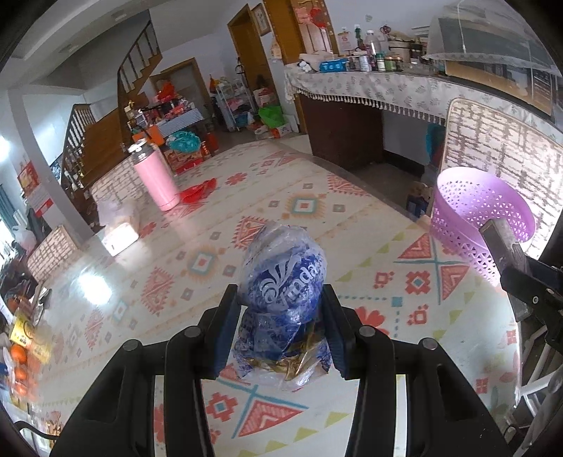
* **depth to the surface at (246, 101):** 3.392 m.
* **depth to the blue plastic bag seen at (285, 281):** 0.097 m.
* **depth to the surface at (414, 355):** 0.062 m.
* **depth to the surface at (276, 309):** 0.092 m.
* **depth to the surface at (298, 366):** 0.089 m.
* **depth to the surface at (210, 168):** 0.592 m.
